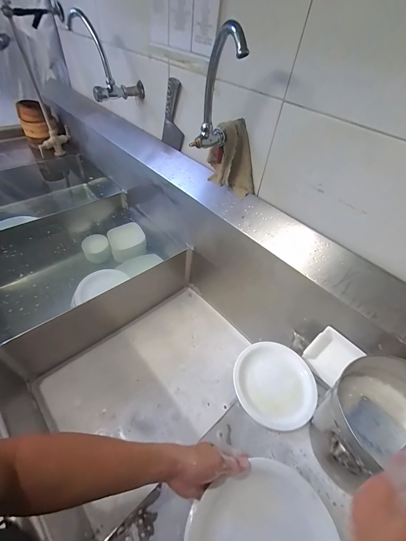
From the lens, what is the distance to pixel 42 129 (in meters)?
1.255

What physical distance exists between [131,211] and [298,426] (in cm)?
97.1

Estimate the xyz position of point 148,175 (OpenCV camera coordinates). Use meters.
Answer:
(-0.229, -0.399, 1.044)

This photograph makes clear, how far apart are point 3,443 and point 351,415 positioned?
520 mm

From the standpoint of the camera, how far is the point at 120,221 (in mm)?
1067

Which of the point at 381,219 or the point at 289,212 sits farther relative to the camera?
the point at 289,212

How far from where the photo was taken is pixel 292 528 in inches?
15.31

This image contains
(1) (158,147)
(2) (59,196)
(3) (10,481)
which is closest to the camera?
(3) (10,481)

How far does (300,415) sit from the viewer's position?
1.719 feet

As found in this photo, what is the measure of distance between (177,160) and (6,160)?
1.136 meters

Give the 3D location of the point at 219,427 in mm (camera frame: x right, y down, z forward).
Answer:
(35, 329, 519)

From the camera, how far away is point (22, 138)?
1390 mm

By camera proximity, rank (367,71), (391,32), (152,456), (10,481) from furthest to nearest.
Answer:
(367,71), (391,32), (152,456), (10,481)

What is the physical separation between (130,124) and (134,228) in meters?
0.467

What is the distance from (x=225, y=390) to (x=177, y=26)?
1.025m

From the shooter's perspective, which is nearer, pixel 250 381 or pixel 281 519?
pixel 281 519

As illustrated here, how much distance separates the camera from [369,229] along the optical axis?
51.7 cm

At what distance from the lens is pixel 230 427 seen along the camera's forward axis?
1.714ft

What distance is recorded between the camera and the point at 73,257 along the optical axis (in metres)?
0.990

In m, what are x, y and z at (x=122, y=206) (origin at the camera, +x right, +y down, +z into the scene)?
(-0.347, -0.277, 1.075)

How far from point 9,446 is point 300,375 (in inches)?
20.89

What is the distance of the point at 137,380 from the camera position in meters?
0.765

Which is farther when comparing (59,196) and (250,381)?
(59,196)
